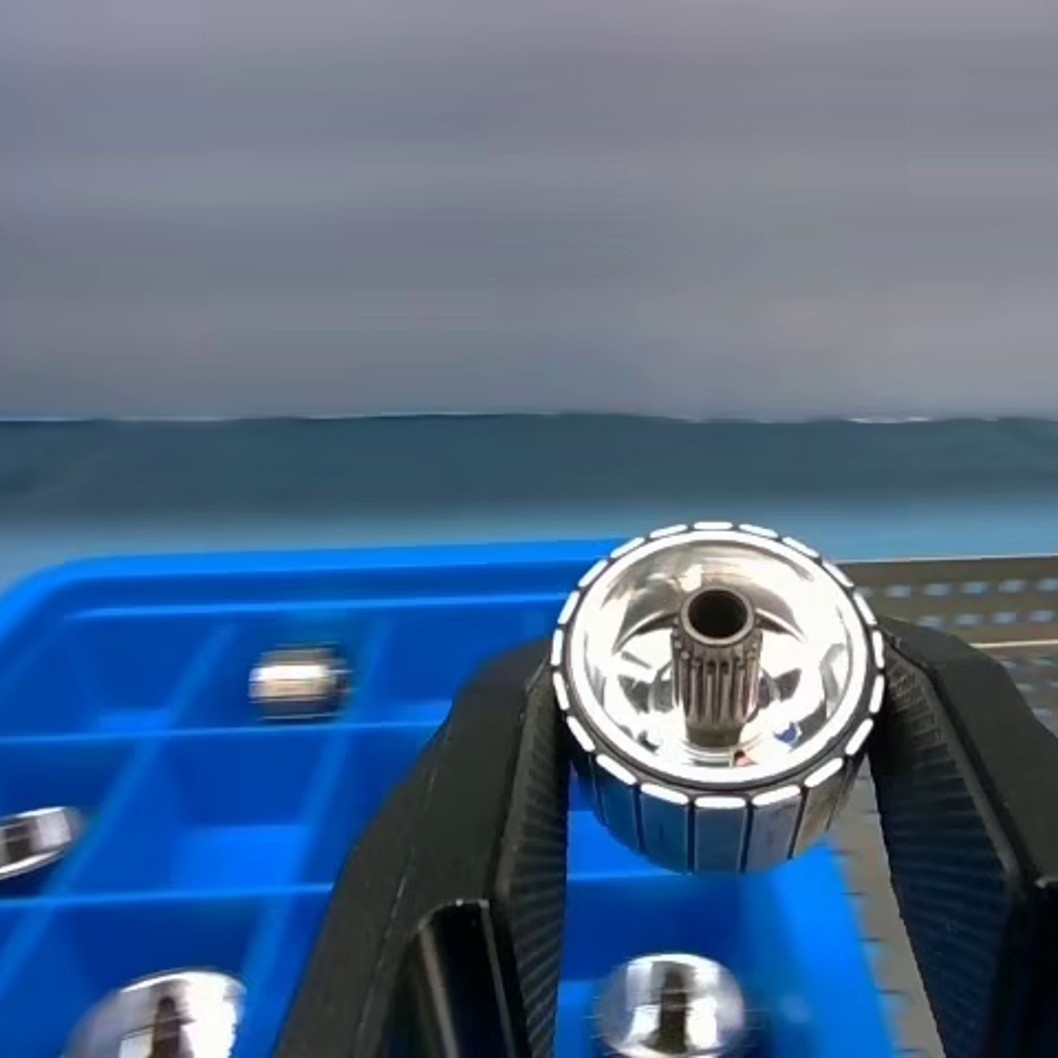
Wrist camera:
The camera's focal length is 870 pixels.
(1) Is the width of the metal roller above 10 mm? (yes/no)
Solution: Yes.
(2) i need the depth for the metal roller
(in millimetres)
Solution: Roughly 81 mm.
